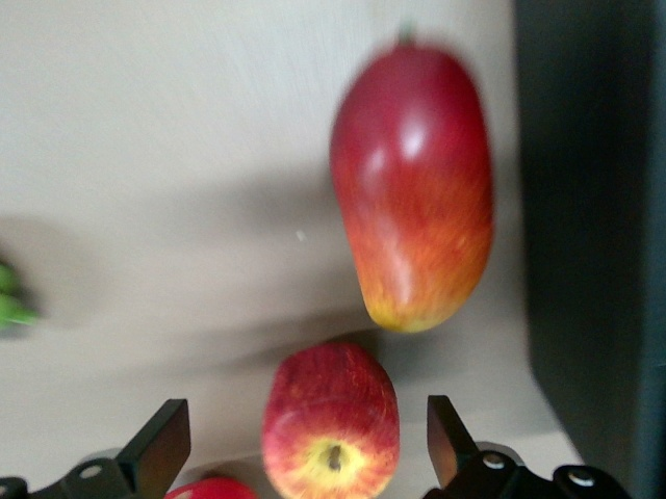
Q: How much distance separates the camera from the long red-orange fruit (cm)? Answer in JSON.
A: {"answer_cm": 14.0}
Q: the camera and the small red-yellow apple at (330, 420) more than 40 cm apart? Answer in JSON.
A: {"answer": false}
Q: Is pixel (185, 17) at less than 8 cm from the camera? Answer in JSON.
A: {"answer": false}
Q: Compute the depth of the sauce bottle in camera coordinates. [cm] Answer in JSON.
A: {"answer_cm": null}
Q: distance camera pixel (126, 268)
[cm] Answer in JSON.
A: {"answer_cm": 20.9}
